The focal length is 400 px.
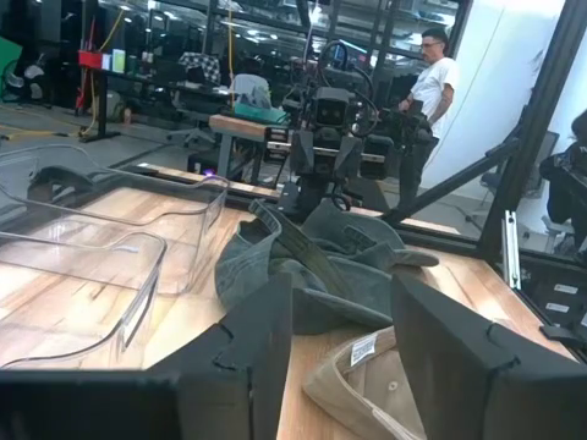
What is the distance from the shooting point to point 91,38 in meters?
4.052

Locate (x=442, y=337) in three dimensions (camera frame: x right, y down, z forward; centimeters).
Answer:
(2.8, 2.2, 7.4)

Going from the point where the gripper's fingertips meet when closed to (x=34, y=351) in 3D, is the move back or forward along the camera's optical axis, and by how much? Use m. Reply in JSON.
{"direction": "forward", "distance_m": 0.230}

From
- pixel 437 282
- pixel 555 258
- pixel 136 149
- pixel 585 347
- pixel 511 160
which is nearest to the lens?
pixel 585 347

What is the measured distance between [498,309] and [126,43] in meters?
4.404

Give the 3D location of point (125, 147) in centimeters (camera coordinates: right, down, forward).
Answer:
(-183.1, -79.2, 439.0)

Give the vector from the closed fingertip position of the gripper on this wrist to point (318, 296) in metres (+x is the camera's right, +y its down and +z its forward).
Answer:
(0.011, 0.057, 0.289)

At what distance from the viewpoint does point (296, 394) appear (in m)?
0.347

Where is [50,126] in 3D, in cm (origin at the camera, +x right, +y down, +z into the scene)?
(-259.7, -100.1, 432.2)

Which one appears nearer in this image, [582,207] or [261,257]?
[261,257]

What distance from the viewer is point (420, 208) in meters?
0.759

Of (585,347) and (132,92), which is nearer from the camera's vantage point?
(585,347)

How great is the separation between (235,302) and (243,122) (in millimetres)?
1832

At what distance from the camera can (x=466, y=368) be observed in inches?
2.58

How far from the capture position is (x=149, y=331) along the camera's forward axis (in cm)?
39.1

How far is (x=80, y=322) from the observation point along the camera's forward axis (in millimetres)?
385

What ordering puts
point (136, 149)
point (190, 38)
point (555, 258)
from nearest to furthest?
point (555, 258), point (190, 38), point (136, 149)

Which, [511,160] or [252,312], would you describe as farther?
[511,160]

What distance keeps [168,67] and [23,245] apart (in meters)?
3.459

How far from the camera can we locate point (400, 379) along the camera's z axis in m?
0.342

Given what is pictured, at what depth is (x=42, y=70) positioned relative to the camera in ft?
14.536

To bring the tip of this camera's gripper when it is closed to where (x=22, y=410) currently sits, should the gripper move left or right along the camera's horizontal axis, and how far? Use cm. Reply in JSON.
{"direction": "left", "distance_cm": 3.9}

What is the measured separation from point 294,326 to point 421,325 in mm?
349

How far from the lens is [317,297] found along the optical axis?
399mm

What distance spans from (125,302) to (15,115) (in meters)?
5.098

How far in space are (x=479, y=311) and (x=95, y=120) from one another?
4.944 m

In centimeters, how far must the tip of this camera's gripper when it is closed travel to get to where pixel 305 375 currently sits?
29.2
